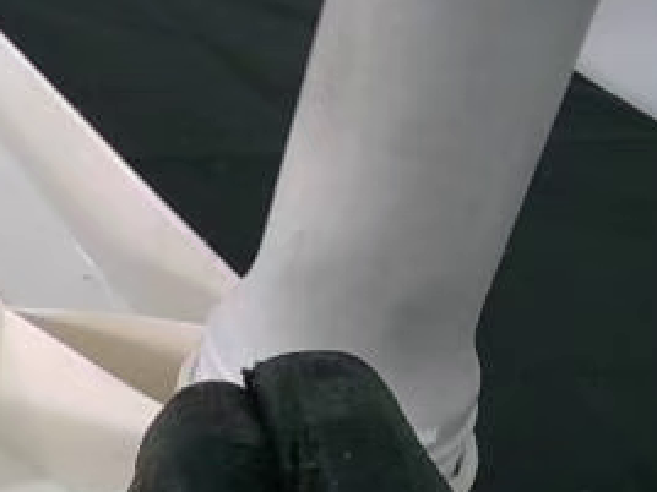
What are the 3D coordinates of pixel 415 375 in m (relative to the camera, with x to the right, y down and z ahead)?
(0.014, 0.022, 0.168)

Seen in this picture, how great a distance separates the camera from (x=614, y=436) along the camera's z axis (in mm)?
260

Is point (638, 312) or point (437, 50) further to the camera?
point (638, 312)

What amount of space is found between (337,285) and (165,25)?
1.061ft

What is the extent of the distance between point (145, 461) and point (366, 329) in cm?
8.4

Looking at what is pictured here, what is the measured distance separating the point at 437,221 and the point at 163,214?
8.0cm

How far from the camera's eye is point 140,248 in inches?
8.93

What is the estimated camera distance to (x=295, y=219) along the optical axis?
0.530 ft

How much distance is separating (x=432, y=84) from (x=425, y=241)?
25 millimetres

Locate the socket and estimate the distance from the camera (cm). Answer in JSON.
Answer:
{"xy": [378, 336], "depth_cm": 16.3}

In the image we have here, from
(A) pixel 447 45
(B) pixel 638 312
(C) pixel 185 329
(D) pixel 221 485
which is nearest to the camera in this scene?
(D) pixel 221 485

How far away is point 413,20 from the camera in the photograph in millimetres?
139

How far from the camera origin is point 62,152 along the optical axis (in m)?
0.259

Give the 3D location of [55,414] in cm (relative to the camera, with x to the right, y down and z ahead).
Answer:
(-4.8, 3.0, 17.3)

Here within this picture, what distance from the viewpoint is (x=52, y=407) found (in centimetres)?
17.3

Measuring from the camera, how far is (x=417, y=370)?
16.8 cm

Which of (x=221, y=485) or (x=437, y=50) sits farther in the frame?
(x=437, y=50)

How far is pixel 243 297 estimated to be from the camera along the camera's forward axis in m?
0.173
